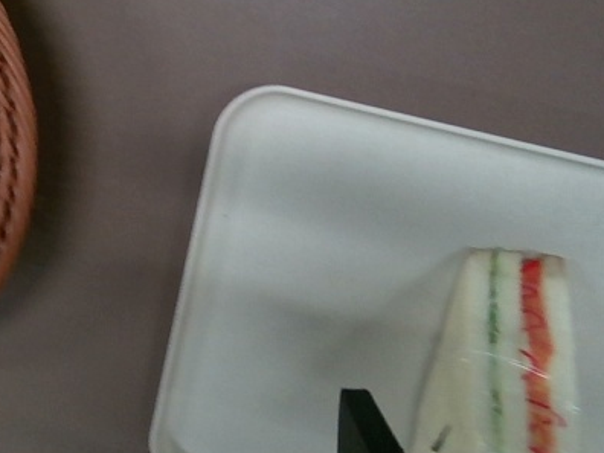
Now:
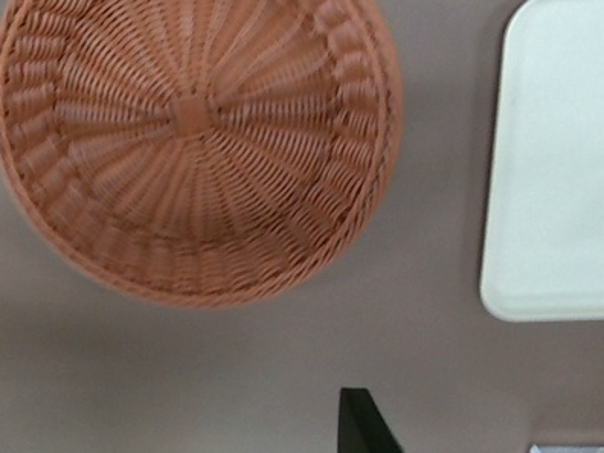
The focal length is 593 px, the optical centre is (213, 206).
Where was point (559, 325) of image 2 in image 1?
out of view
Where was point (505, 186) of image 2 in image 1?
[202, 318]
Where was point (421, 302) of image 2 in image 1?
[89, 428]
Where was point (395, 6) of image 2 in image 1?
[100, 53]
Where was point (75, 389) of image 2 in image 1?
out of view
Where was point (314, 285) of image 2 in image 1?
out of view
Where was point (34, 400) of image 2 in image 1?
out of view
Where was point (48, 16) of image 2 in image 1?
out of view
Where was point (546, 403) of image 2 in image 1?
out of view
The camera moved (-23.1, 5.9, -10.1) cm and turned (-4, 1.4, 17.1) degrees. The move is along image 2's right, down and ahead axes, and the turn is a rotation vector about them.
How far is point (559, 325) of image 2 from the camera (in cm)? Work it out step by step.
Same point in image 1: out of view, so can't triangulate
Estimated depth ≈ 51.1 cm
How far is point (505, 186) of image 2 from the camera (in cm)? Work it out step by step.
Same point in image 1: (202, 318)
Lens distortion: small
Without the rotation = (202, 318) rotated by (4, -1.4, -17.1) degrees = (215, 277)
Shift in x = 215 - 505 = -290 px
Pixels from centre = 215 - 213 = 2 px
Depth = (focal length × move right - pixels from centre × move ahead) / shift = (593 × (-23.1) - 2 × (-10.1)) / (-290) = (-13698.3 - (-20.2)) / (-290) = -13678.1 / (-290) = 47.2 cm
